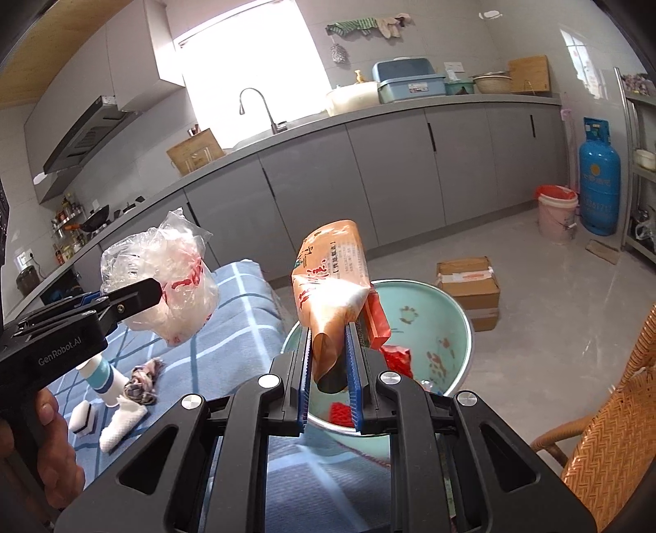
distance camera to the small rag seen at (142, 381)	25.2 cm
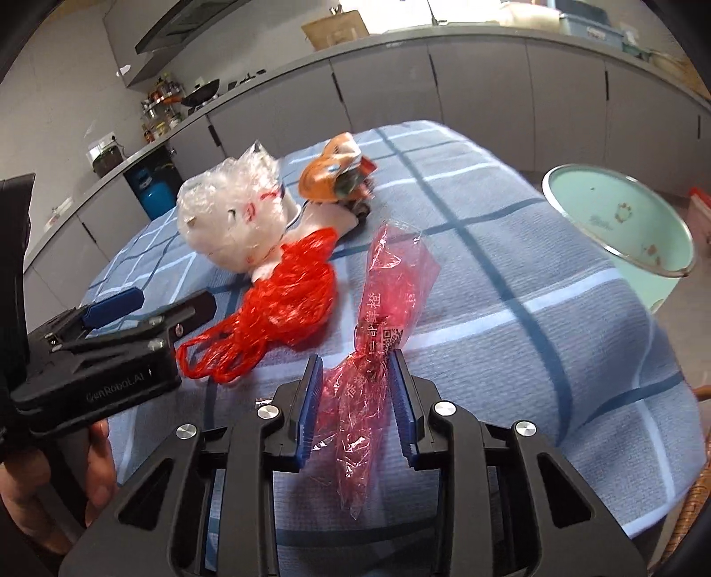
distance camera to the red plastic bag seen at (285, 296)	16.2 cm
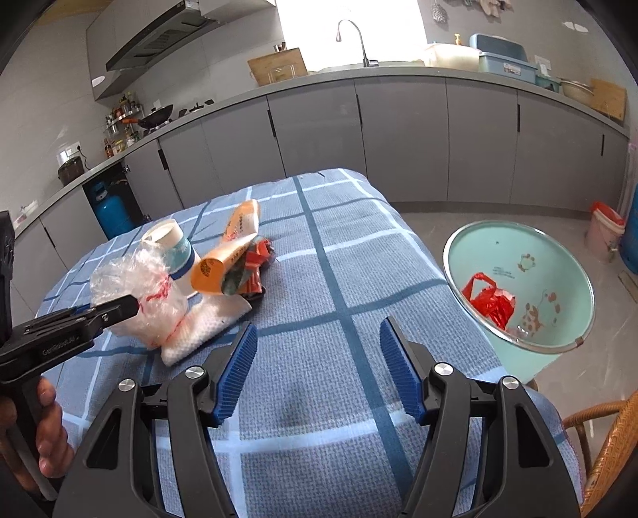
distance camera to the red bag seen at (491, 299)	27.3 cm
